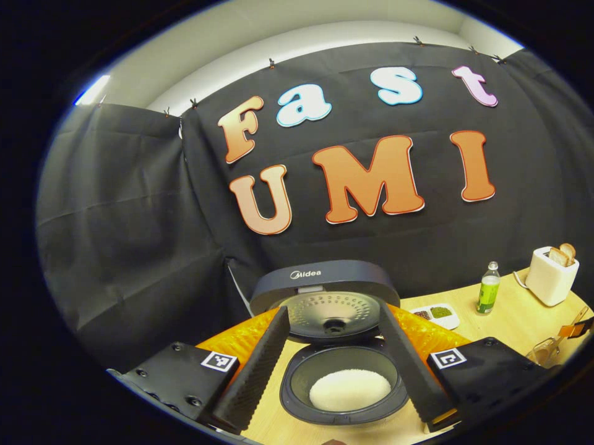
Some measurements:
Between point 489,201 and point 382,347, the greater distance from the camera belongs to point 489,201.
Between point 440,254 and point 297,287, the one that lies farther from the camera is point 440,254.
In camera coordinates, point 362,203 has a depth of 67 centimeters.
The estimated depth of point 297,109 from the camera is 71 centimeters.
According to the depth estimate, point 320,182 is 73 centimeters from the camera.
